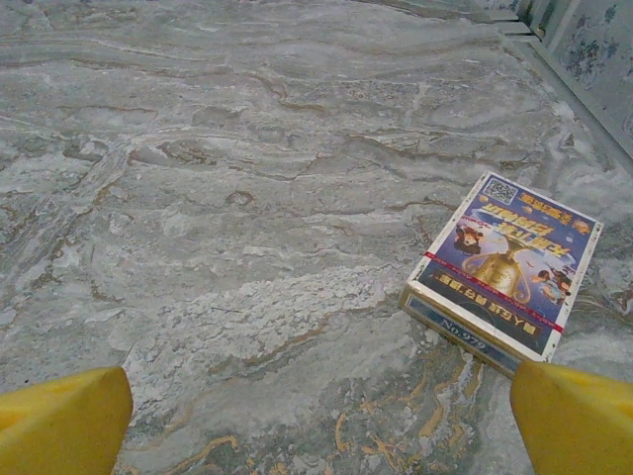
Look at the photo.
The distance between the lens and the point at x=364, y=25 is 34.0 cm.
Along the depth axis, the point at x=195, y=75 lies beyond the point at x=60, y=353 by 12.8 cm.
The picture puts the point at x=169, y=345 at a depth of 16.0 cm.
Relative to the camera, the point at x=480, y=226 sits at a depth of 17.8 cm.
